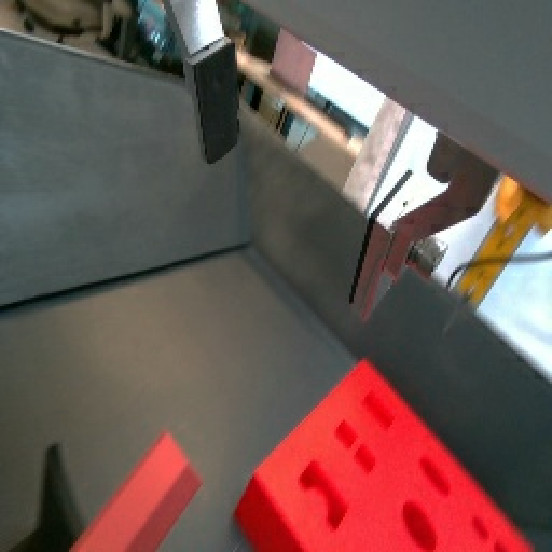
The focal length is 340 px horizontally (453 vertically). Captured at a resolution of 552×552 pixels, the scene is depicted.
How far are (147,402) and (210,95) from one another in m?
0.253

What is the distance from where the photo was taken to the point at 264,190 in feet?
1.983

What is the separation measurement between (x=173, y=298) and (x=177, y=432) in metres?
0.152

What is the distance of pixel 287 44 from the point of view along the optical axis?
2222 millimetres

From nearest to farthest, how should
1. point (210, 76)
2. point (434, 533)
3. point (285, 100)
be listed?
point (210, 76), point (434, 533), point (285, 100)

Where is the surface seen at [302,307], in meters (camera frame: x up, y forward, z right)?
(-0.039, 0.564, 0.055)

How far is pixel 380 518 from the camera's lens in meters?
0.295

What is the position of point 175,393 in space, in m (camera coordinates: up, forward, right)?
(-0.091, 0.346, -0.097)

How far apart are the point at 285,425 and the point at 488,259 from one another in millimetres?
345

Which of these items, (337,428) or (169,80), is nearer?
(337,428)

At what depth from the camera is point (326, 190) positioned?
552mm

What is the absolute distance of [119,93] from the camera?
437 millimetres

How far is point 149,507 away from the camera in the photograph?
16.6 centimetres

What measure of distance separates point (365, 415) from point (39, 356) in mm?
331

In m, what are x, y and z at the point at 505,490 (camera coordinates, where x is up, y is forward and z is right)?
(-0.213, 0.441, 0.312)

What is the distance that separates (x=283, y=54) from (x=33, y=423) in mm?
2336

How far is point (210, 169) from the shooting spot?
0.554 metres

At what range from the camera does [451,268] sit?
1.760ft

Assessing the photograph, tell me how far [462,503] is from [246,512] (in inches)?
9.38

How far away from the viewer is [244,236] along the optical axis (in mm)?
604

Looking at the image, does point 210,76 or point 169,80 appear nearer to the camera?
point 210,76

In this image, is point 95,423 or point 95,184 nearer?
point 95,423

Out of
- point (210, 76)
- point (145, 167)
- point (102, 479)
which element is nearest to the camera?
point (210, 76)
